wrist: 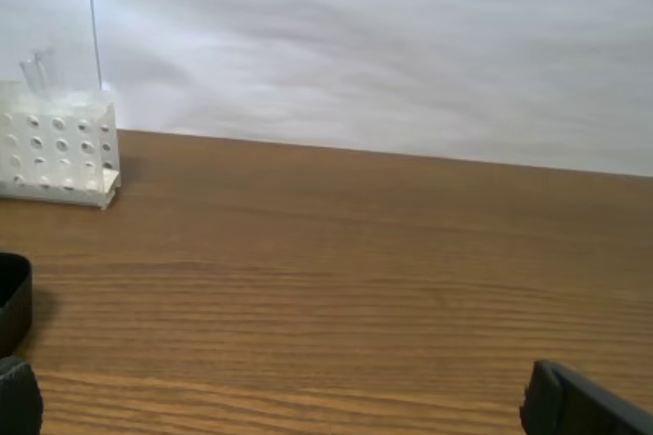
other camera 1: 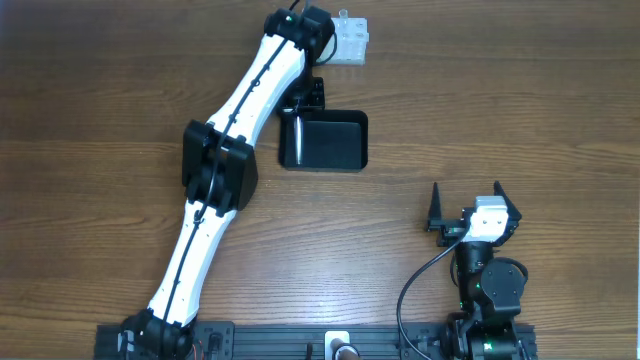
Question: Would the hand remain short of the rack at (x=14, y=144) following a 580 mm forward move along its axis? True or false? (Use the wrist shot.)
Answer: false

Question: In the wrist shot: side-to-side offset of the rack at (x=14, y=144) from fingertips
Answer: My estimate is 237 mm left.

